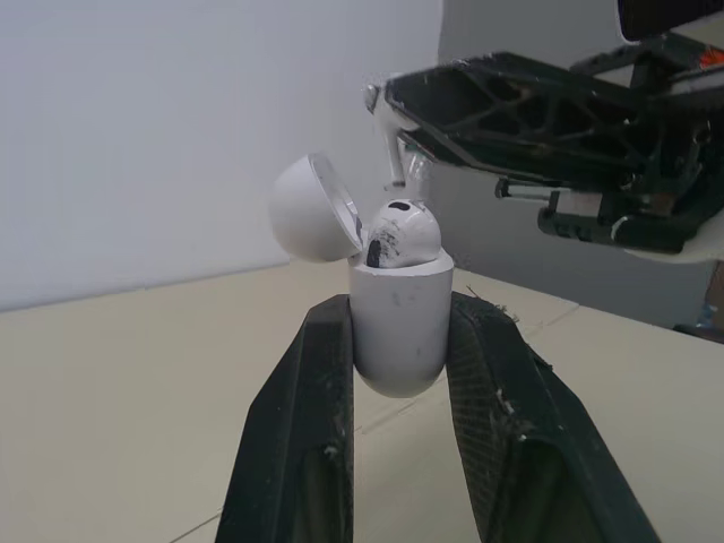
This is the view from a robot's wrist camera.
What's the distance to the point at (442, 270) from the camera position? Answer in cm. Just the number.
8.2
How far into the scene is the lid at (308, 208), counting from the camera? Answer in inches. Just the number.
3.1
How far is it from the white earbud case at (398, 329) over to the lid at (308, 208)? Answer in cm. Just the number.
2.7
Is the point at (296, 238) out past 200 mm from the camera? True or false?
false
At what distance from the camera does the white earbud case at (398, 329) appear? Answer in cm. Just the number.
8.2
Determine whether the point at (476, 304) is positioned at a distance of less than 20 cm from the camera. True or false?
true
